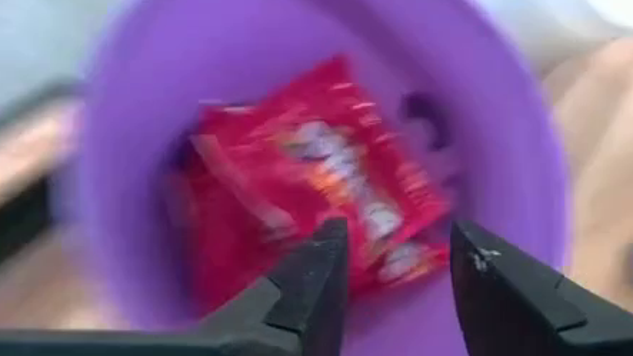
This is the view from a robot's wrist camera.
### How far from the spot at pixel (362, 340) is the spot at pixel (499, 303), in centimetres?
They're about 11.1 cm apart.

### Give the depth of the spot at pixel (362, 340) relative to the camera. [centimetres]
Roughly 17.6 cm.

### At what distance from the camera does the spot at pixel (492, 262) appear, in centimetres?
Somewhere near 7.7 cm.

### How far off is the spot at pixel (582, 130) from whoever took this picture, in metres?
About 0.316 m from the camera.

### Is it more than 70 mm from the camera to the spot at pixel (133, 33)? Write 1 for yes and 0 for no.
1

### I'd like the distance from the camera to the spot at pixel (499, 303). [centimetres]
About 7.3 cm from the camera.

